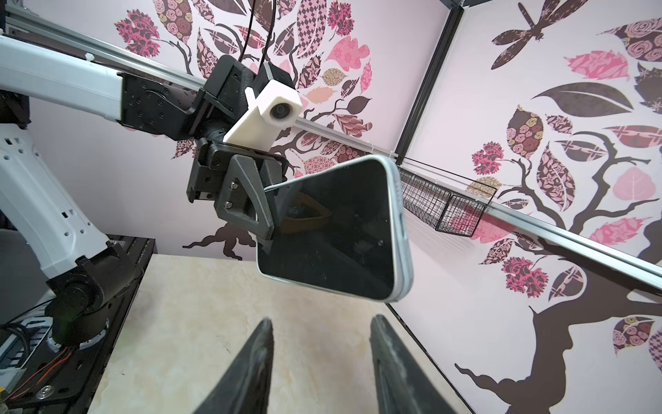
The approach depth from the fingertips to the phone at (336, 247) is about 53 millimeters.
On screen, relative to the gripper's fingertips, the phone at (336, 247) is higher.
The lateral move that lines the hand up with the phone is 8 millimeters to the right.
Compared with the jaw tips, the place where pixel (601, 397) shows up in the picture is lower.
